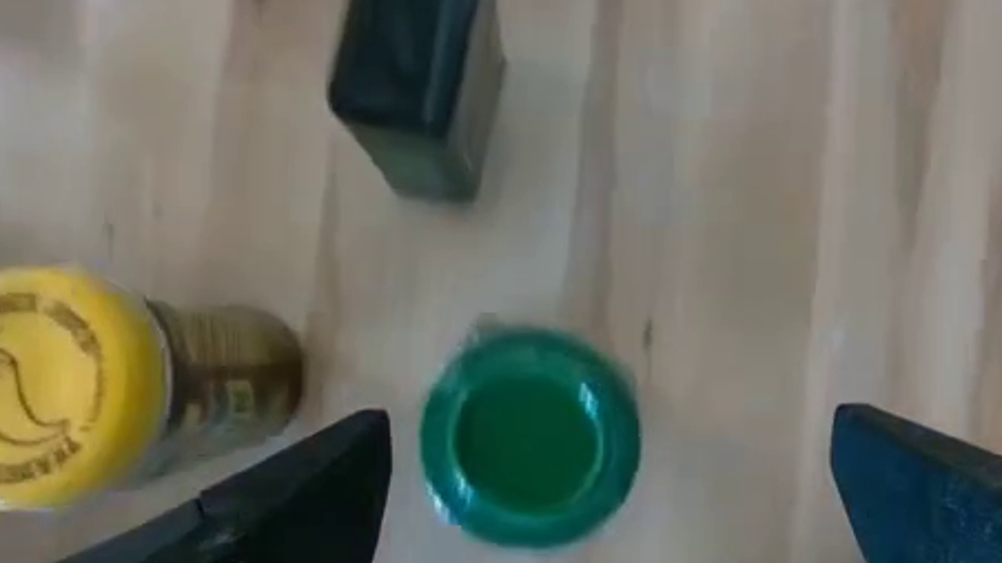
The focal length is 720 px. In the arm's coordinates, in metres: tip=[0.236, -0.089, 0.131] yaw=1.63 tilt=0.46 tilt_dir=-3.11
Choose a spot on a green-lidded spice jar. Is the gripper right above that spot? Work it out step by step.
Green-lidded spice jar: pixel (528, 433)
Where the gripper would land: (587, 427)
Gap right in the image: about -0.011 m
Gap up in the image: about -0.001 m
Image right, in the arm's axes = (cos(yaw), sin(yaw)) = (cos(1.63), sin(1.63)) = (-0.059, 0.998)
Image up, in the arm's axes = (-sin(yaw), cos(yaw)) = (-0.998, -0.059)
Move = gap right * image right + gap up * image up = -0.011 * (-0.059, 0.998) + (-0.001) * (-0.998, -0.059) = (0.002, -0.011) m
Target = tip + move = (0.236, -0.089) + (0.002, -0.011) = (0.238, -0.100) m
Length of the move = sqrt(0.002^2 + (-0.011)^2) = 0.011 m
Lined up (within 0.02 m)? 0.011 < 0.02, so yes
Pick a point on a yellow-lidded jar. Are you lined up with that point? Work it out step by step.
Yellow-lidded jar: pixel (80, 384)
Where the gripper would land: (587, 427)
Gap right in the image: about -0.101 m
Gap up in the image: about 0.009 m
Image right, in the arm's axes = (cos(yaw), sin(yaw)) = (cos(1.63), sin(1.63)) = (-0.059, 0.998)
Image up, in the arm's axes = (-sin(yaw), cos(yaw)) = (-0.998, -0.059)
Move = gap right * image right + gap up * image up = -0.101 * (-0.059, 0.998) + 0.009 * (-0.998, -0.059) = (-0.003, -0.101) m
Target = tip + move = (0.236, -0.089) + (-0.003, -0.101) = (0.233, -0.190) m
Length of the move = sqrt((-0.003)^2 + (-0.101)^2) = 0.101 m
Lined up (within 0.02 m)? 0.101 >= 0.02, so no
